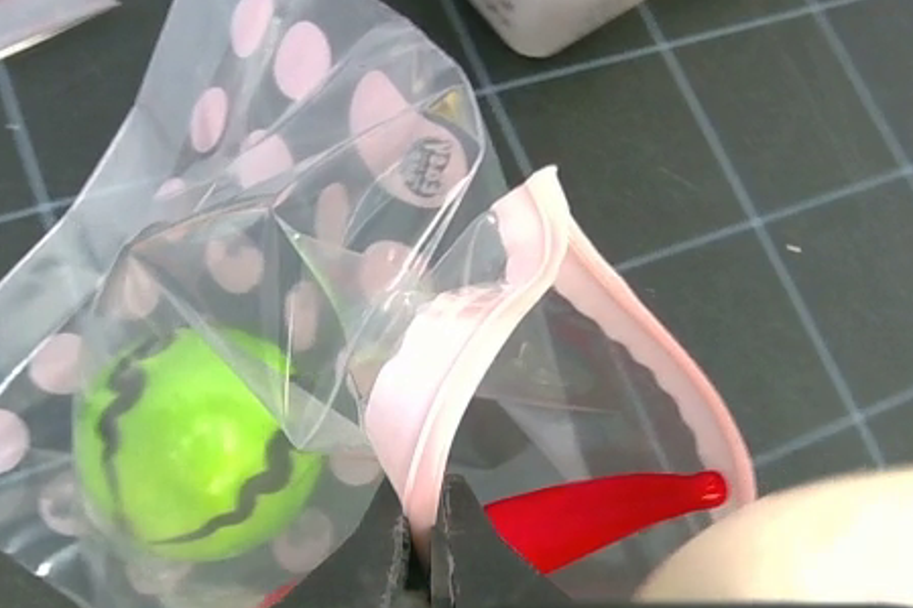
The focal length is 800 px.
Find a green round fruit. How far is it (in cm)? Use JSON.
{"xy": [188, 466], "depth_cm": 31.1}
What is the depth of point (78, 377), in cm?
32.3
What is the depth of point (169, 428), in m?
0.316
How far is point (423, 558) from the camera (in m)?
0.104
